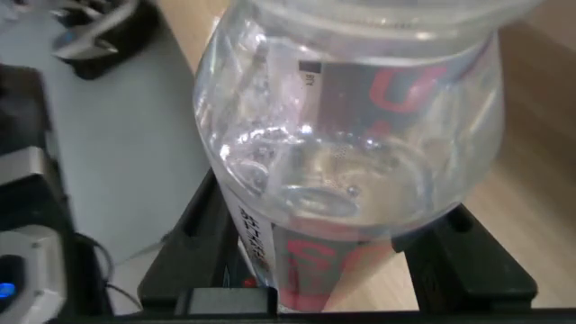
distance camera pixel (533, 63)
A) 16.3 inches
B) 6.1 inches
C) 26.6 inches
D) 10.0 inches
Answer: A
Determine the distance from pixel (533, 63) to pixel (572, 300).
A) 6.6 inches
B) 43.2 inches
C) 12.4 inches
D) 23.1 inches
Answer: C
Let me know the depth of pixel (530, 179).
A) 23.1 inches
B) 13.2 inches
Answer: B
